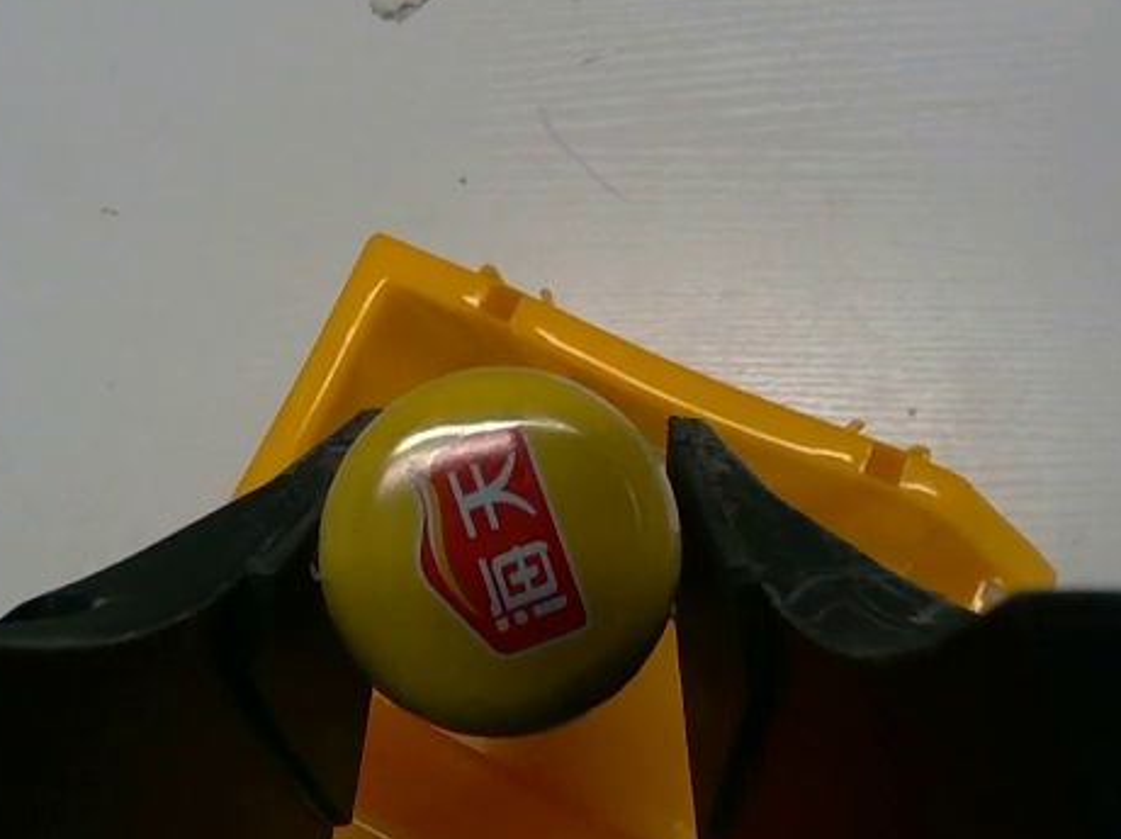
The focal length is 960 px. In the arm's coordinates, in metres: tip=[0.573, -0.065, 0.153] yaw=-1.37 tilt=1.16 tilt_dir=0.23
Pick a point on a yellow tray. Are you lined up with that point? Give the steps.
Yellow tray: at (577, 811)
Where the gripper would land if lowered vertically: (533, 435)
Offset right in the image ≈ -0.002 m
Offset up in the image ≈ -0.080 m
Image right, in the arm's axes = (cos(yaw), sin(yaw)) = (cos(-1.37), sin(-1.37)) = (0.199, -0.980)
Image up, in the arm's axes = (-sin(yaw), cos(yaw)) = (0.980, 0.199)
Move = offset right * image right + offset up * image up = -0.002 * (0.199, -0.980) + (-0.080) * (0.980, 0.199) = (-0.079, -0.014) m
Goal = tip + move = (0.573, -0.065) + (-0.079, -0.014) = (0.494, -0.079) m
Distance to move = sqrt((-0.079)^2 + (-0.014)^2) = 0.080 m
Lined up (within 0.02 m)? 0.080 >= 0.02, so no
